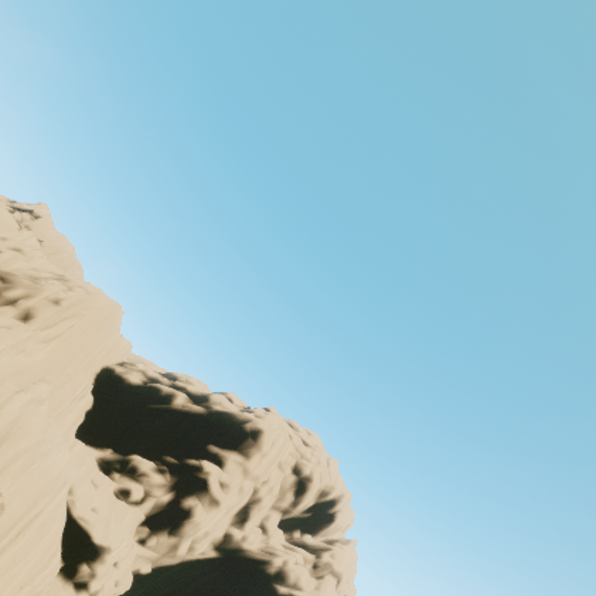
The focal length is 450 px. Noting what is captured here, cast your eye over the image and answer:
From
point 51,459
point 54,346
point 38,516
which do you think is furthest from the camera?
point 54,346

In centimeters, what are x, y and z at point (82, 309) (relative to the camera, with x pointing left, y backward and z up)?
(1519, -3064, -92)

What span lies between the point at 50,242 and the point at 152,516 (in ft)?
104

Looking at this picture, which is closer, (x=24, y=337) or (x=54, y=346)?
(x=24, y=337)

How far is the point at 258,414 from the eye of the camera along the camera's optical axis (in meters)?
40.3

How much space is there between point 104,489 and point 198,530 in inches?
356

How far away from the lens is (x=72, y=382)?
1196 inches

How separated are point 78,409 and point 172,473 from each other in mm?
8228

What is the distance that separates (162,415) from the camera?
117 feet

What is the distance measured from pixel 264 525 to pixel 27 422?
81.1 feet

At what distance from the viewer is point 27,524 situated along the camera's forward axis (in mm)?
18895

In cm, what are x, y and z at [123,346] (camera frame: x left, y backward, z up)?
(1624, -4035, -462)

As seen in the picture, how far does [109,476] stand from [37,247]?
22.6 m

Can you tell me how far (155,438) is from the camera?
3413cm

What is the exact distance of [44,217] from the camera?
5084cm

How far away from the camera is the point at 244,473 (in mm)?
35483

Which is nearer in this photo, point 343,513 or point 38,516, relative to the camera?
point 38,516

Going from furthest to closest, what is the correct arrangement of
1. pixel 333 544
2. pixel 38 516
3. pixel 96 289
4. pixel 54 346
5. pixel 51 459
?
1. pixel 333 544
2. pixel 96 289
3. pixel 54 346
4. pixel 51 459
5. pixel 38 516

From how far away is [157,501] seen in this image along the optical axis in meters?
30.6

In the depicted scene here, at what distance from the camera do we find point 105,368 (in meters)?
38.1

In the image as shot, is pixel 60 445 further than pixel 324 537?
No

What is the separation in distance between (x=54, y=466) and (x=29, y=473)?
190cm

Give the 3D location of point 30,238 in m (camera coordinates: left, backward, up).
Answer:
(24.28, -39.74, 5.17)
